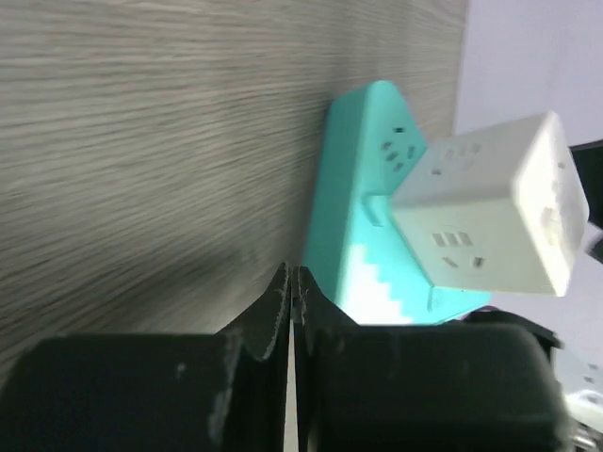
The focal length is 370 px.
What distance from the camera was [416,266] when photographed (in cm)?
19.8

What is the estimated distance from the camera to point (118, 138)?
0.098m

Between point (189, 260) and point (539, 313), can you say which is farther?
point (539, 313)

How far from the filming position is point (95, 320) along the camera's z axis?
0.331ft

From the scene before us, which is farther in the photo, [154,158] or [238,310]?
[238,310]

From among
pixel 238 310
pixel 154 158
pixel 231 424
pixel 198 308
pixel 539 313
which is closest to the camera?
pixel 231 424

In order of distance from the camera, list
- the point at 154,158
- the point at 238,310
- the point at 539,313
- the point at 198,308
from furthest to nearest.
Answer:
the point at 539,313, the point at 238,310, the point at 198,308, the point at 154,158

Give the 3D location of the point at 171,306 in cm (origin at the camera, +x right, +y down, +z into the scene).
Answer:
(-4.4, 2.7, 12.5)

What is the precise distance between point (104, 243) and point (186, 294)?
0.124 ft

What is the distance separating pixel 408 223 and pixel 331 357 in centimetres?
14.5

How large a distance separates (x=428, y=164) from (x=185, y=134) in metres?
0.120

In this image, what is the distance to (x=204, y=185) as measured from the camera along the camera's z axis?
0.423 ft

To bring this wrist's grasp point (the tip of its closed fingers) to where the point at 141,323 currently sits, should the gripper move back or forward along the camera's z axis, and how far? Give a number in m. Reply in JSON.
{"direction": "back", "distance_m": 0.035}

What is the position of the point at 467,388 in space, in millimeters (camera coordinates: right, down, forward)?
(14, 14, 31)

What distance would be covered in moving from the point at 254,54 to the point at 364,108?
2.15 inches

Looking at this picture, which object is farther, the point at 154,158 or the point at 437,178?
the point at 437,178

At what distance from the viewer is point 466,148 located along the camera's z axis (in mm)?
177

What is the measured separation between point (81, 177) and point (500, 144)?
6.34 inches

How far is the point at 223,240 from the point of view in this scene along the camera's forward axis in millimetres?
143

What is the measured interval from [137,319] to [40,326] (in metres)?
0.028

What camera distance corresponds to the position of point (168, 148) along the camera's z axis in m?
0.113

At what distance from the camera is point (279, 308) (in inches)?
3.86

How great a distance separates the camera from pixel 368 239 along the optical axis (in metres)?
0.167

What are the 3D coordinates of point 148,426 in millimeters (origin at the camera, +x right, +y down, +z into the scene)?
(-12, 16, 29)

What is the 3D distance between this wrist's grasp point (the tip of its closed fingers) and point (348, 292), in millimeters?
26

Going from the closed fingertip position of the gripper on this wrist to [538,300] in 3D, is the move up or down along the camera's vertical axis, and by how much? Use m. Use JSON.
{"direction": "down", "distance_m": 0.112}

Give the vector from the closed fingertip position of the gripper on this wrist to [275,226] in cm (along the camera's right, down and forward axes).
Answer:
(-0.9, -1.9, 2.4)
